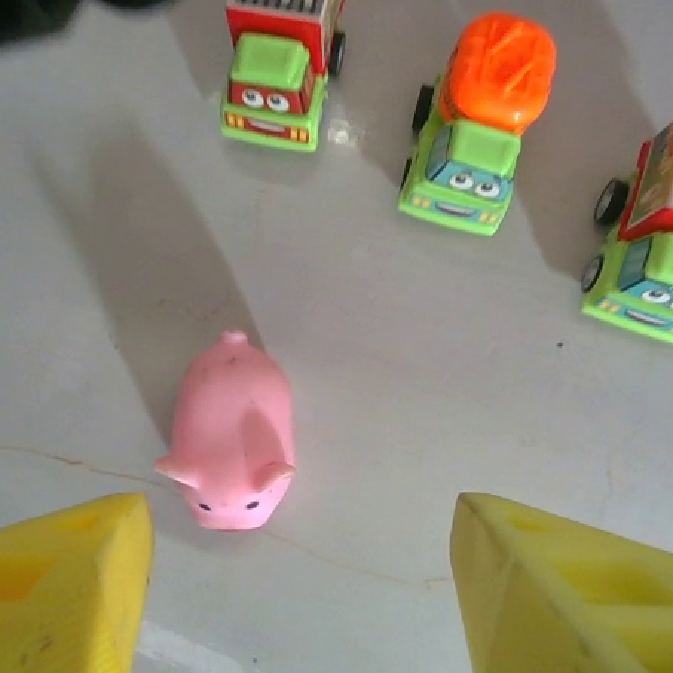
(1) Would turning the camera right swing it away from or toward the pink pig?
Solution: away from
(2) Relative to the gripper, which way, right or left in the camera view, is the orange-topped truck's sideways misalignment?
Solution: right
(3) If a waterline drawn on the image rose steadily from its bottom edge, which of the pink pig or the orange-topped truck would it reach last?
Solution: the orange-topped truck
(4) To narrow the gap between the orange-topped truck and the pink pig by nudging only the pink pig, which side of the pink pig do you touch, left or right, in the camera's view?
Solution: left
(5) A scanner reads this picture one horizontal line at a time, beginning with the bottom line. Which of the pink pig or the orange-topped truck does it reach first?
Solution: the pink pig
